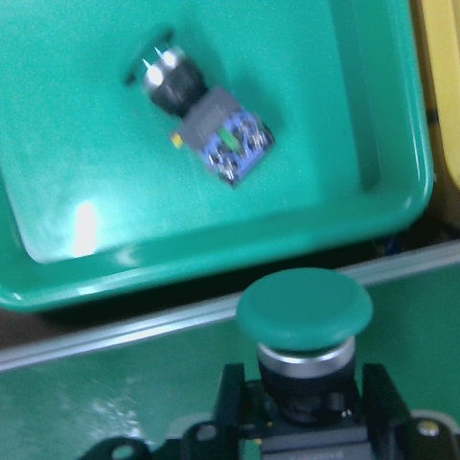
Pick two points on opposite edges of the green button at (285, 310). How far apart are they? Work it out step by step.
Actual size ~ 4.0 cm
Endpoints: (238, 310), (372, 310)
Apparent size = 372 - 238 = 134 px
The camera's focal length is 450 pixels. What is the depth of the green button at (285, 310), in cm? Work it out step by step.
Distance from the camera = focal length * actual size / apparent size = 450 * 4.0 / 134 = 13.4 cm
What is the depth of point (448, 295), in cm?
19.6
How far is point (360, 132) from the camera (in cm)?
24.7
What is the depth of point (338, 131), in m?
0.249
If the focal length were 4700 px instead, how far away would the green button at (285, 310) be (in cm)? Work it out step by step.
Distance from the camera = focal length * actual size / apparent size = 4700 * 4.0 / 134 = 140.3 cm
